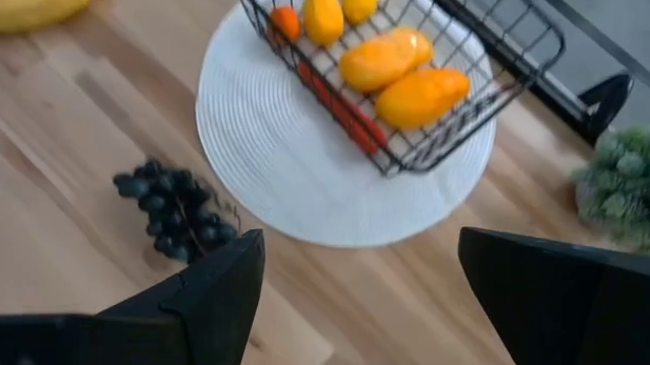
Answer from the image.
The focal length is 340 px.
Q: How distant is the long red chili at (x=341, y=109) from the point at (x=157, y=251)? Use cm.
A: 24.8
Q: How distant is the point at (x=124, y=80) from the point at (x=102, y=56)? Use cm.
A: 4.2
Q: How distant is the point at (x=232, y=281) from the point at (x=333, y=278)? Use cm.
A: 29.0
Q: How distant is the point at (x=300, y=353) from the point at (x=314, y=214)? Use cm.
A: 14.1
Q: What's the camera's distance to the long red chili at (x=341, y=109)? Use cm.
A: 39.0
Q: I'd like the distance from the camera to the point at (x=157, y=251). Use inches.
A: 13.8
